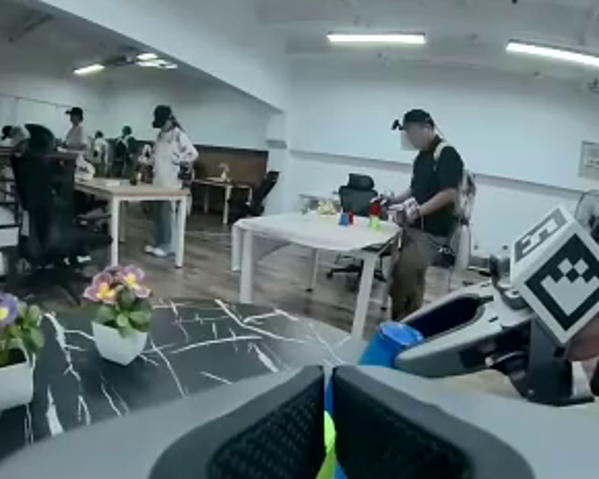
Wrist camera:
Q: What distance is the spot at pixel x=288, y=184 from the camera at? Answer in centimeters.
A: 517.9 centimeters.
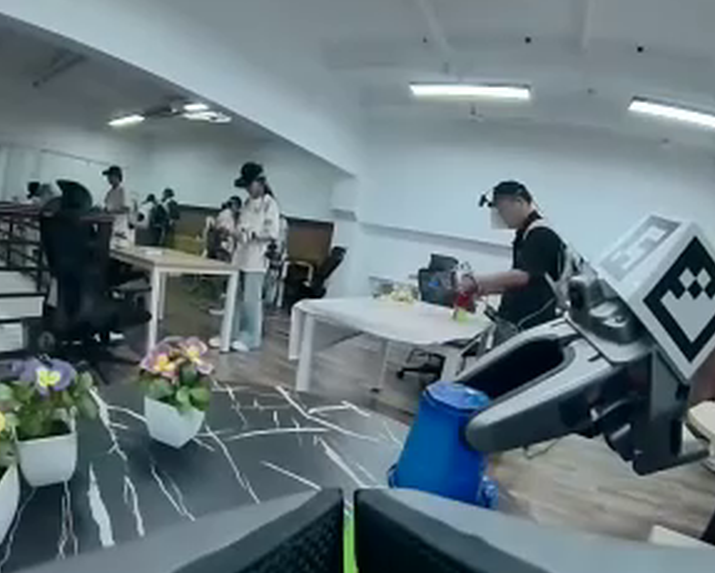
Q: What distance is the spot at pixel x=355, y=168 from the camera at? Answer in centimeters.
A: 514.5 centimeters.
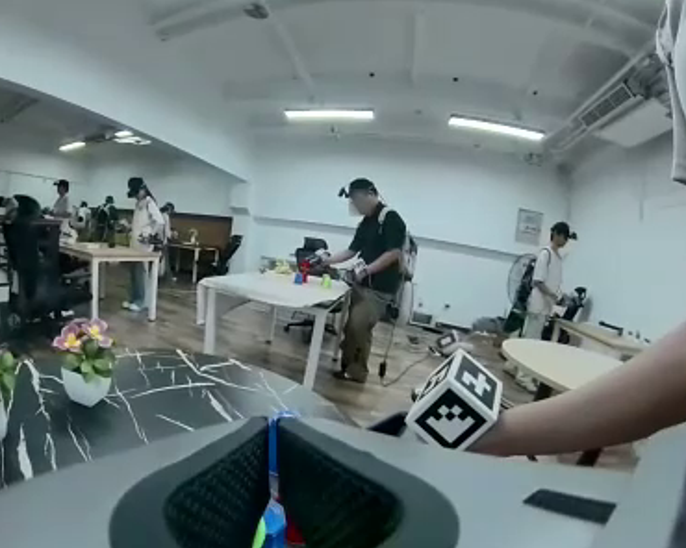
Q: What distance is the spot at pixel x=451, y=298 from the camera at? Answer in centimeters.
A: 459.1 centimeters.
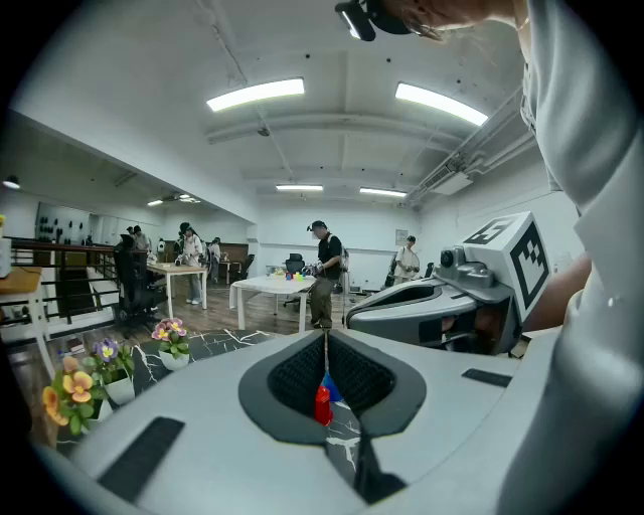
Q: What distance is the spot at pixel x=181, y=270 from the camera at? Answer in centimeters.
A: 182.0 centimeters.
